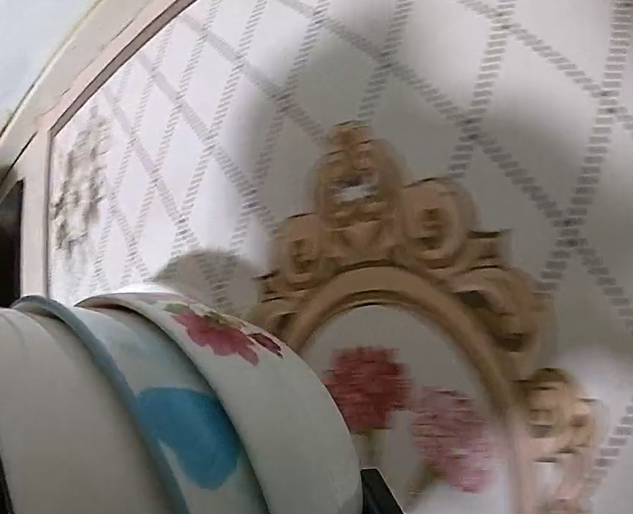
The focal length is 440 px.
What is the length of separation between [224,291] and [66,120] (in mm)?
370

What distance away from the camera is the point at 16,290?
534mm

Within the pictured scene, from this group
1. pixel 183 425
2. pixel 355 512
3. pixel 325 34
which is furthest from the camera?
pixel 325 34

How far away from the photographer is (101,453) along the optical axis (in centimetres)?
5.3

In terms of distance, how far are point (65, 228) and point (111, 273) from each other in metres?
0.129

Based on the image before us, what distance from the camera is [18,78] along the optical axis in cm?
44.2

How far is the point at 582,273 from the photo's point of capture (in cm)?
15.6

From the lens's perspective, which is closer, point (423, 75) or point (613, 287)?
point (613, 287)

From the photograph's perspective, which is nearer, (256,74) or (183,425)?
(183,425)

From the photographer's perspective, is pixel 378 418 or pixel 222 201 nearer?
pixel 378 418

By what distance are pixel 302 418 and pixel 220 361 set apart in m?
0.020

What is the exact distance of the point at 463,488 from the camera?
0.558ft

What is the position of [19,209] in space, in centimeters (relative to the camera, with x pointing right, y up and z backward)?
(-43.0, 9.3, -55.7)

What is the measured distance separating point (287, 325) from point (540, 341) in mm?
132

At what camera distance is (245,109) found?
0.278m

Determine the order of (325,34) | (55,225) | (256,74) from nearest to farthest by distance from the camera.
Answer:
(325,34)
(256,74)
(55,225)

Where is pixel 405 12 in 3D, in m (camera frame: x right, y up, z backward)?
(0.052, 0.135, -0.215)

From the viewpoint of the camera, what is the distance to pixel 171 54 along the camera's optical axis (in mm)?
341

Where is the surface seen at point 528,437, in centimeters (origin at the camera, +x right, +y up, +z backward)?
(9.1, -6.7, -15.9)

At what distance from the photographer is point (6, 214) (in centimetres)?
59.3

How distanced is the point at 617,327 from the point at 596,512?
2.90 inches

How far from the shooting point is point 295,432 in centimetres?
7.8

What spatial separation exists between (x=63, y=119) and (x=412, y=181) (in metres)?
0.468
